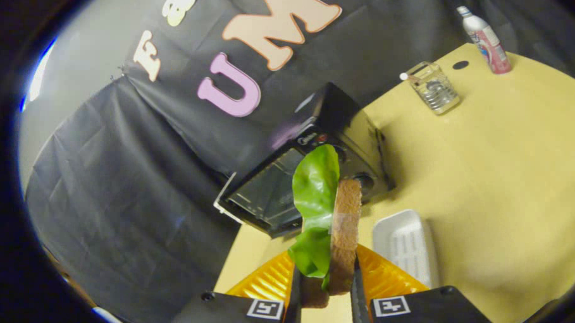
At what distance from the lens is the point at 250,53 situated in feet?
2.253

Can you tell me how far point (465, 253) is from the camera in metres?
0.150

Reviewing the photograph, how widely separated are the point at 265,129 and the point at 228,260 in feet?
2.245

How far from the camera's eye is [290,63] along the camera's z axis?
682mm

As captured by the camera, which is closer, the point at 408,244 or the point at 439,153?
the point at 408,244

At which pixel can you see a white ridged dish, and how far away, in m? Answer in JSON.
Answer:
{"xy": [407, 241], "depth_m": 0.219}

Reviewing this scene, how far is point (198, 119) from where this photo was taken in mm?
1045

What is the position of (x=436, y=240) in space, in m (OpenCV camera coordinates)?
(0.187, 0.121, 0.199)

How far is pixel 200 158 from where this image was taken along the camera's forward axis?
3.921 feet

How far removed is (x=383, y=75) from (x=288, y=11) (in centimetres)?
43.0

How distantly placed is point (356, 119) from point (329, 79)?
394 millimetres

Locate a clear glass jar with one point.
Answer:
(436, 87)

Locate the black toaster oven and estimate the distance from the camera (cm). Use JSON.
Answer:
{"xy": [265, 188], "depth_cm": 52.9}

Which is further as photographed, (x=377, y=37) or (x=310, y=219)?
(x=377, y=37)

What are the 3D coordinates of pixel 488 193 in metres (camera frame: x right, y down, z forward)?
(0.254, 0.049, 0.170)

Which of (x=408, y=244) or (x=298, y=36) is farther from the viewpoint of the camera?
(x=298, y=36)

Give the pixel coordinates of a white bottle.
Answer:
(484, 39)

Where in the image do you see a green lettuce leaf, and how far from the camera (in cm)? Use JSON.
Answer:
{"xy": [315, 194], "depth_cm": 12.4}

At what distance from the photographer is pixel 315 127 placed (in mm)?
273

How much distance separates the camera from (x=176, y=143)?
113.5 cm

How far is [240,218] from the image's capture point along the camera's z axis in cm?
46.7

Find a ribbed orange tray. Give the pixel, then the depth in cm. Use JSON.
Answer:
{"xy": [385, 277], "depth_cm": 8.1}

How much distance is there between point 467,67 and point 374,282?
62.6 centimetres
